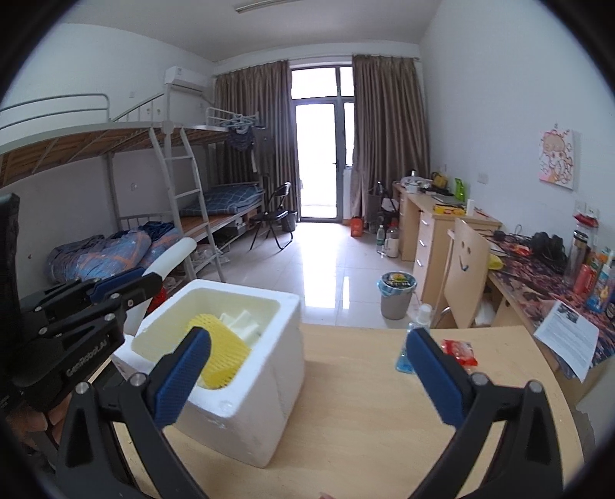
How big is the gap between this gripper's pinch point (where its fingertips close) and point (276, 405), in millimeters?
154

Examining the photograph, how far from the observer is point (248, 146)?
2.608m

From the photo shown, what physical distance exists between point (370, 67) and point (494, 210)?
277.4 centimetres

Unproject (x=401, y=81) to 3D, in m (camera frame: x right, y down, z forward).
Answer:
(1.360, -2.611, 2.476)

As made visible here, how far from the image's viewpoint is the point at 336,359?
386 mm

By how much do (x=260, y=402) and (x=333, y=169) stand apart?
12.032 feet

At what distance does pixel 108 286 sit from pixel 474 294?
0.968 m

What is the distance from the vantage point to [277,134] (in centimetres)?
319.6

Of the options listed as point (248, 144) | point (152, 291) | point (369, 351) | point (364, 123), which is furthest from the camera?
point (364, 123)

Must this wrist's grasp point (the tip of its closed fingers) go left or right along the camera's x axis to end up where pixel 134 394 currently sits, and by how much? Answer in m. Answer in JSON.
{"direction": "left", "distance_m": 0.061}

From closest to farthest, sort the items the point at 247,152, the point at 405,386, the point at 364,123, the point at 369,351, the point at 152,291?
the point at 152,291
the point at 405,386
the point at 369,351
the point at 364,123
the point at 247,152

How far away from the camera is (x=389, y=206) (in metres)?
2.735

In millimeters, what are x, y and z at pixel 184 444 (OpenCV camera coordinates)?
(-174, 258, 221)

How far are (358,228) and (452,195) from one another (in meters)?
1.366

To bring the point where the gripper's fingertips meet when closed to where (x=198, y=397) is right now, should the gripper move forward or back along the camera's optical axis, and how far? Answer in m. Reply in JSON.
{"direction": "forward", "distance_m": 0.020}

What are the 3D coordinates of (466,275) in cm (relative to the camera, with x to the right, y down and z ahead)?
(63.7, 5.7, 79.8)

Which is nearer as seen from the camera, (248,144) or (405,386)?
(405,386)

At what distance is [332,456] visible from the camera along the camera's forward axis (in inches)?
8.78

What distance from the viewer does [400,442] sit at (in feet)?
0.751

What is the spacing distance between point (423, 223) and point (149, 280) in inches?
70.14

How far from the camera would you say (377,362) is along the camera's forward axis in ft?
1.218

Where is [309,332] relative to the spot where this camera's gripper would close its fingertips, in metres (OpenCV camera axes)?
(0.002, 0.104, 0.323)

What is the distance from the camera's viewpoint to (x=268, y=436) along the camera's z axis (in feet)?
0.668

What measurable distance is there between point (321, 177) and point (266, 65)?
215.0 centimetres

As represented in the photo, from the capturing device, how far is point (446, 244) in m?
1.384

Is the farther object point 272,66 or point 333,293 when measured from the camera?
point 272,66

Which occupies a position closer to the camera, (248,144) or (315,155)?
(248,144)
